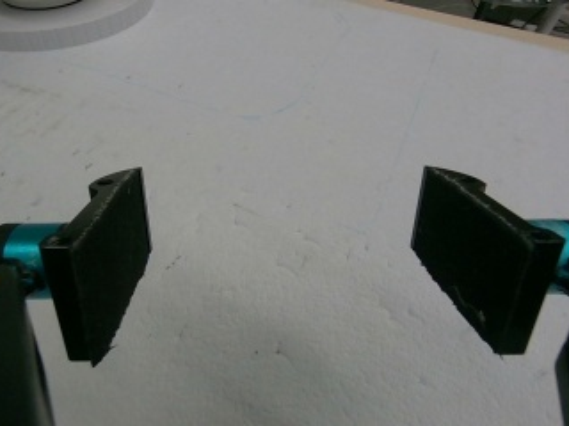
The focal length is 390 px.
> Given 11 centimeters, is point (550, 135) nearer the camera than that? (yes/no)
No
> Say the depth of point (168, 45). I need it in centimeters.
Close to 28.7 centimeters.
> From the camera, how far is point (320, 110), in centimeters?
24.5 centimeters from the camera.
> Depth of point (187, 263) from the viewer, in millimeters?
Its depth is about 166 millimeters.
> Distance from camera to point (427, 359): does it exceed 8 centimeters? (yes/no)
Yes
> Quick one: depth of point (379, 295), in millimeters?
Maybe 164 millimeters.
